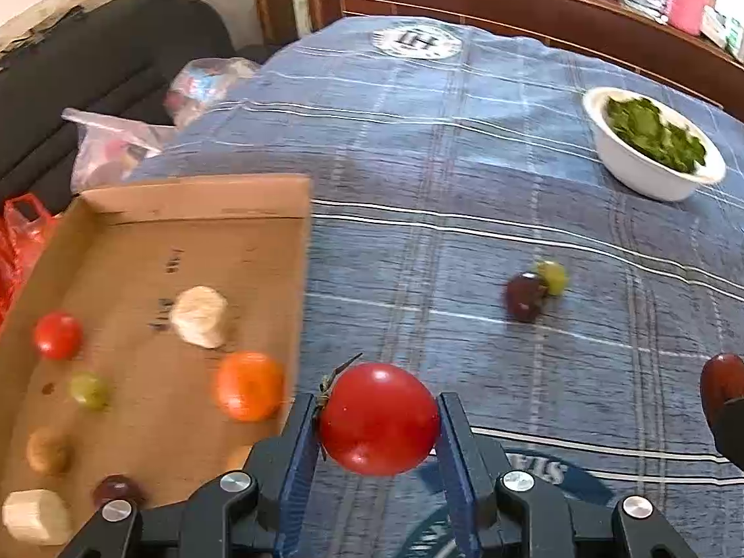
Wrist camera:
Q: The small red tomato at (x=379, y=421) width? No need to be exact.
A: 3 cm
Q: Which of the round emblem at (x=426, y=41) and the small red tomato at (x=379, y=421) is at the front, depth-wise?
A: The small red tomato
